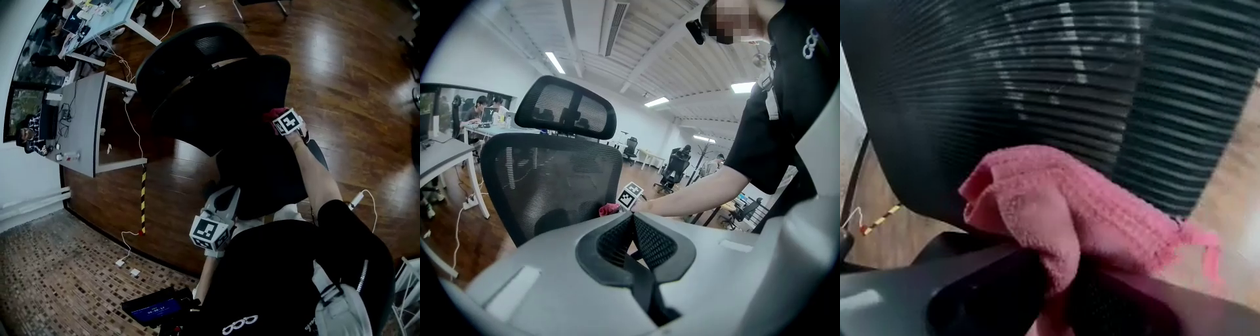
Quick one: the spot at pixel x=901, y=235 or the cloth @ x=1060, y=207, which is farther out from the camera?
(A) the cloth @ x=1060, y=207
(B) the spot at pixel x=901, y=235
B
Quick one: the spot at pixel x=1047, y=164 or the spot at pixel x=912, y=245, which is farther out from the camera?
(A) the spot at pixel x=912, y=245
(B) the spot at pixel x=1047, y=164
A
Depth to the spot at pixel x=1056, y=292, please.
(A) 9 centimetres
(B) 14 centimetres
A
